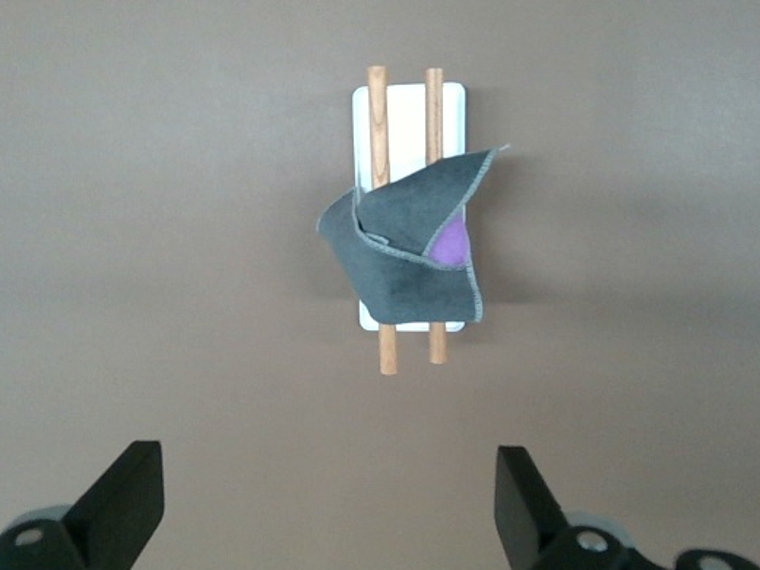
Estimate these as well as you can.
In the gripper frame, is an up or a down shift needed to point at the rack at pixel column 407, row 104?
up
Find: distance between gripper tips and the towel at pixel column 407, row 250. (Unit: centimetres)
28.5
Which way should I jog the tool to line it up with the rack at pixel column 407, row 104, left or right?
right
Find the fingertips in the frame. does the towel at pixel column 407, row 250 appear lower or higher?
higher
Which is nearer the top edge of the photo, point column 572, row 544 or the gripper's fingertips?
the gripper's fingertips
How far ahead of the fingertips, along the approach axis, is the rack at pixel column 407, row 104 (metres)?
0.395
